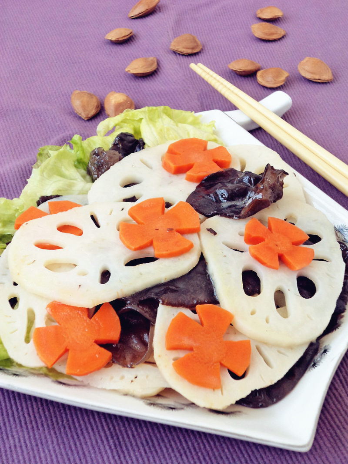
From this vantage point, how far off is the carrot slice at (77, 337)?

~223 mm

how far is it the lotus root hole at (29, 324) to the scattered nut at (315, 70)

~260 mm

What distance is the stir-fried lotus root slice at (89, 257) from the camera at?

~236 mm

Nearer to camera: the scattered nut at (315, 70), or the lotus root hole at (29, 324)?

the lotus root hole

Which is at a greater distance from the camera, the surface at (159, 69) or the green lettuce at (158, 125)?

the surface at (159, 69)

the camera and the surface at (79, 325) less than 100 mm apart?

no

